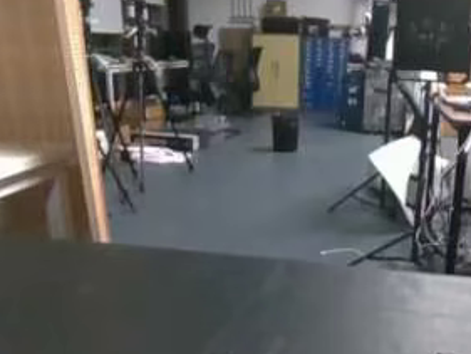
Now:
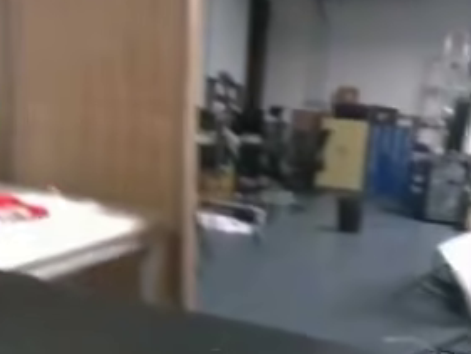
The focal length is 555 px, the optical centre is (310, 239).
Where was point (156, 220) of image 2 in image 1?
[56, 154]
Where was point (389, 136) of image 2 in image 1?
[323, 49]
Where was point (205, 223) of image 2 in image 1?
[137, 157]
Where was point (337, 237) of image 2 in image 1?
[274, 157]
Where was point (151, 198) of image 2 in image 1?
[51, 133]
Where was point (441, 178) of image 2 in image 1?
[372, 87]
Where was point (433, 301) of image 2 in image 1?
[369, 211]
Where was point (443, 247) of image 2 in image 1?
[372, 156]
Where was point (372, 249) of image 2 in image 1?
[309, 165]
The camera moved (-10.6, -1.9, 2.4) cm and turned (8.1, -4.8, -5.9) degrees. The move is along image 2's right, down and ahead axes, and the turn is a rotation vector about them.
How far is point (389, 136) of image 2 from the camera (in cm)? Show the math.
Match in image 1: (323, 49)
Lens distortion: small
With the camera's turn undone = (323, 49) rotated by (-8.1, 4.8, 5.9) degrees = (383, 137)
Shift in x = 383 - 389 = -6 px, too small to triangulate
Depth ≈ 774.3 cm
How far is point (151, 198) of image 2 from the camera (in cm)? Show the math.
Match in image 1: (51, 133)
Lens distortion: small
With the camera's turn undone = (51, 133) rotated by (-8.1, 4.8, 5.9) degrees = (117, 193)
Shift in x = 117 - 151 = -34 px
Pixels from centre = 117 - 310 = -193 px
Depth = (focal length * move right - pixels from centre * move ahead) / shift = (555 * (-10.6) - (-193) * 2.4) / (-34) = (-5883 - (-463.2)) / (-34) = -5419.8 / (-34) = 159.4 cm
